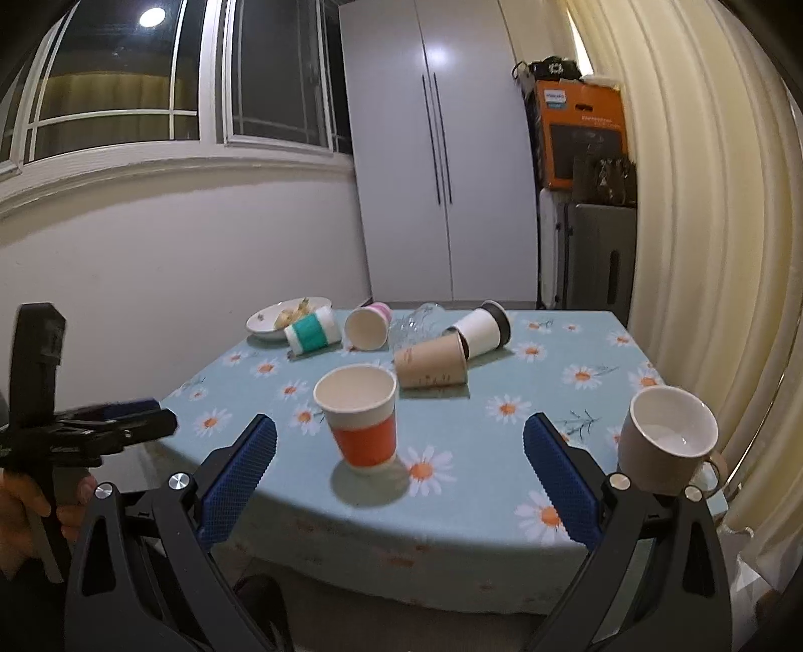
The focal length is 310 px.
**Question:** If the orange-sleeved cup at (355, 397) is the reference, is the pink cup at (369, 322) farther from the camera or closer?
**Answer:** farther

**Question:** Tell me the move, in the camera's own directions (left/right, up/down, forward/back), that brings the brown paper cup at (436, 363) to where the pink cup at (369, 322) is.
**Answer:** 3.7 in left, 2.2 in up, 5.4 in forward

